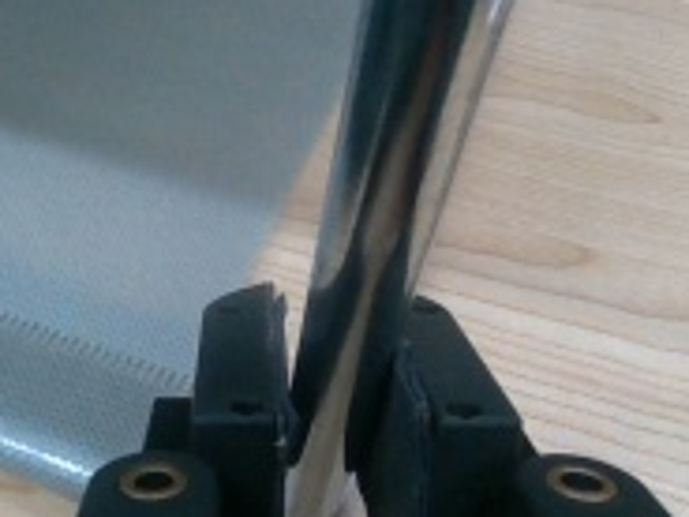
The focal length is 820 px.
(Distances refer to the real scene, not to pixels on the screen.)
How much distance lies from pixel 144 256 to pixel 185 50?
0.243 feet

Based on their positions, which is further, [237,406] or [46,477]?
[46,477]

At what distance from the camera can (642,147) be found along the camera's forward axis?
0.22m

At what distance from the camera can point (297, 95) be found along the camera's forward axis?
0.21 metres

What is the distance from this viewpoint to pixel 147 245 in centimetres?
17.0

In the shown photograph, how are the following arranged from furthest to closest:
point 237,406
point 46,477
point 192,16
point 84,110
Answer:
1. point 192,16
2. point 84,110
3. point 46,477
4. point 237,406

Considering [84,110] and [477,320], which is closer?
[477,320]

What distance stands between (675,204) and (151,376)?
13.3cm

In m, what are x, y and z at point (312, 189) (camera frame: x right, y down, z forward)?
(-0.008, -0.016, 0.189)

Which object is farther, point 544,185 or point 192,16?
point 192,16

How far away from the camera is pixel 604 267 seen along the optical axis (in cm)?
18.9

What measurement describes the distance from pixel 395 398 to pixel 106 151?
126 mm

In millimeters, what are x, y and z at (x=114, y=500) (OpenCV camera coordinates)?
(-20, 21, 66)

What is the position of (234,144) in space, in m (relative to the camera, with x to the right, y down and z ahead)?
(-0.027, -0.027, 0.195)

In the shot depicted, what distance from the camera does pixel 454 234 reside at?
0.622 feet

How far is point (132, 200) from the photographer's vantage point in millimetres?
178

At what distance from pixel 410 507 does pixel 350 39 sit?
0.17m

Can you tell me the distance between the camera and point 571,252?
191mm

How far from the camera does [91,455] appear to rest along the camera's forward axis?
13.2 centimetres

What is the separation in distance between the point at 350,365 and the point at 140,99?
14.0cm

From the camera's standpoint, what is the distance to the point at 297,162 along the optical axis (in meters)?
0.19

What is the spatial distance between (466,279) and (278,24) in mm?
96

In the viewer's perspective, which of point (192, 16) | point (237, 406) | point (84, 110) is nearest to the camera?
point (237, 406)
